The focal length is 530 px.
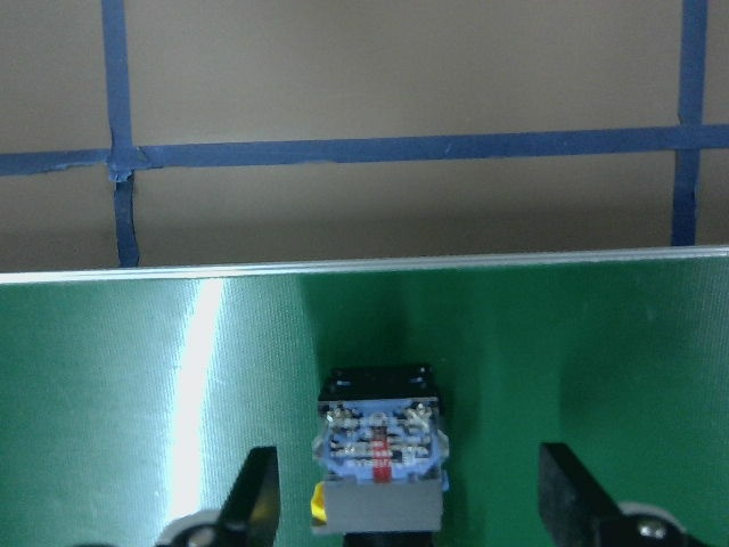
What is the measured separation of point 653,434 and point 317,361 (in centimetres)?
10.9

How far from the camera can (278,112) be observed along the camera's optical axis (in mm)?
231

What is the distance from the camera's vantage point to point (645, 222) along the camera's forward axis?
0.229 meters

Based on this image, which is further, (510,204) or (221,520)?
(510,204)

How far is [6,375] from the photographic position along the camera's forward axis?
17.8 centimetres

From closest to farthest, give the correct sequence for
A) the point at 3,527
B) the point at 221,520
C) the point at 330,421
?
the point at 221,520 < the point at 330,421 < the point at 3,527

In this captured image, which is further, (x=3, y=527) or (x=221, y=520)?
(x=3, y=527)

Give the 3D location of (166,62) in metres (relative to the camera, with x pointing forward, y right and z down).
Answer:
(0.231, -0.087, -0.092)

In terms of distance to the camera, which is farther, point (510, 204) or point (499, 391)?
point (510, 204)

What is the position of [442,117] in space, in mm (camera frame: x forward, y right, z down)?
(227, 32, -67)

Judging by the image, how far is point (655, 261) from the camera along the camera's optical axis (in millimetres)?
161

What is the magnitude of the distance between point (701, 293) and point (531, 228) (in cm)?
8.0

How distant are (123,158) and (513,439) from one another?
0.199 meters

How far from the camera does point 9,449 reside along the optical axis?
180 mm

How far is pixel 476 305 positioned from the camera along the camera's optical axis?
16.6 centimetres

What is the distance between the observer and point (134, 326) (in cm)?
17.4

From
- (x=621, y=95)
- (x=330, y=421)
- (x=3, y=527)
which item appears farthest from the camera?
(x=621, y=95)

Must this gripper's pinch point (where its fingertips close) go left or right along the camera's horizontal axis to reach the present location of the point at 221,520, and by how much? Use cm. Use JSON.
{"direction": "left", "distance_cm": 4.3}

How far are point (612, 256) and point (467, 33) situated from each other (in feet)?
0.384

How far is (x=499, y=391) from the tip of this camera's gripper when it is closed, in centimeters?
3.8

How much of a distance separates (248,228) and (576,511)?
17.2cm

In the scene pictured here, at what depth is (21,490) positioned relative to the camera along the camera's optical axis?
182 mm

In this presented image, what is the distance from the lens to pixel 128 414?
0.582 feet

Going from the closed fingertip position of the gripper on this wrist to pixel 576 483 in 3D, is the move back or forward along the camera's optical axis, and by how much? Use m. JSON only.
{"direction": "back", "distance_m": 0.036}

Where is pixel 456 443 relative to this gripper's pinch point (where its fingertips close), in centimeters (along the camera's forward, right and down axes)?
(1.2, 1.7, -0.2)

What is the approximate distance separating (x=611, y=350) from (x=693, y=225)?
100 millimetres

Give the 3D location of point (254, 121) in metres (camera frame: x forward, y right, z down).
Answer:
(0.232, -0.049, -0.067)
